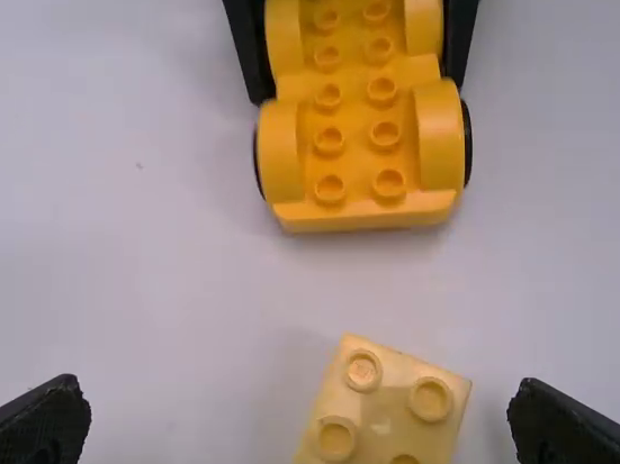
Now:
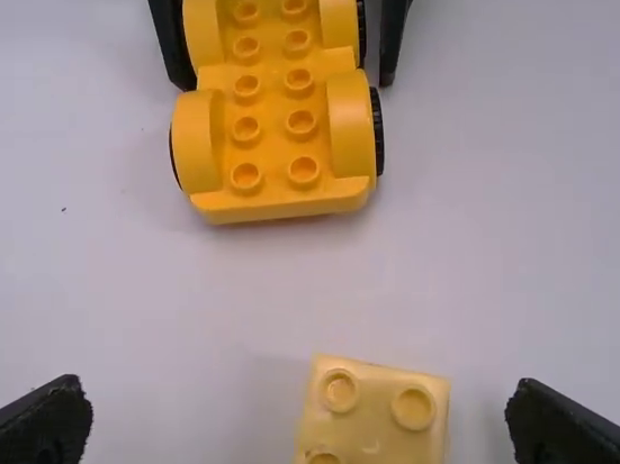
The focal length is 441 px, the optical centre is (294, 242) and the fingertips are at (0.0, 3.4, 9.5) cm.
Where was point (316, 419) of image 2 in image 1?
[334, 392]
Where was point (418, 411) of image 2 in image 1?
[434, 404]
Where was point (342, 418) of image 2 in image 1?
[359, 395]
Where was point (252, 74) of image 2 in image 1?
[334, 83]
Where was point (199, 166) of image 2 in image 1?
[284, 177]
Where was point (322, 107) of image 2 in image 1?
[407, 118]
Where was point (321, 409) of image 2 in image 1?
[340, 383]
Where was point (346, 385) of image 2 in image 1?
[368, 366]
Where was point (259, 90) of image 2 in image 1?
[341, 100]
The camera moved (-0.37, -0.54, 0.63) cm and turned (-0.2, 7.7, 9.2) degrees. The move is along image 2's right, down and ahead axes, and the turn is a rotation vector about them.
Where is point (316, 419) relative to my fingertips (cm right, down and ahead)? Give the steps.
Same point in image 1: (334, 392)
Lens distortion: small
With the camera's turn undone = (334, 392) rotated by (0.2, -7.7, -9.2) degrees = (298, 386)
Shift in y = 386 − 419 = -33 px
Pixels from centre = 386 − 242 = 144 px
Depth = (focal length × move down − pixels from centre × move ahead) ÷ shift = (441 × (-0.54) − 144 × 0.63) ÷ (-33) = (-238.14 − 90.72) ÷ (-33) = -328.86 ÷ (-33) = 10.0 cm
Right of the camera = (x − centre x) × depth ÷ focal length = (316 − 294) × 10.0 ÷ 441 = 0.5 cm
Down from the camera = (y − centre y) × depth ÷ focal length = (419 − 242) × 10.0 ÷ 441 = 4.0 cm
From the fingertips = (right, down, depth) − fingertips = (0.5, 4.0, 10.0) − (0.0, 3.4, 9.5) = (0.5, 0.6, 0.5) cm
If I closed now, would that point be between the fingertips? yes
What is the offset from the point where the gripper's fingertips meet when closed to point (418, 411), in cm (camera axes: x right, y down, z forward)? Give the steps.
Same point in image 1: (434, 404)
Lens distortion: small
With the camera's turn undone = (434, 404) rotated by (0.2, -7.7, -9.2) degrees = (394, 378)
Shift in y = 378 − 411 = -33 px
Pixels from centre = 378 − 242 = 136 px
Depth = (focal length × move down − pixels from centre × move ahead) ÷ shift = (441 × (-0.54) − 136 × 0.63) ÷ (-33) = (-238.14 − 85.68) ÷ (-33) = -323.82 ÷ (-33) = 9.8 cm
Right of the camera = (x − centre x) × depth ÷ focal length = (418 − 294) × 9.8 ÷ 441 = 2.8 cm
Down from the camera = (y − centre y) × depth ÷ focal length = (411 − 242) × 9.8 ÷ 441 = 3.8 cm
From the fingertips = (right, down, depth) − fingertips = (2.8, 3.8, 9.8) − (0.0, 3.4, 9.5) = (2.8, 0.4, 0.3) cm
If I closed now, would that point be between the fingertips? maybe
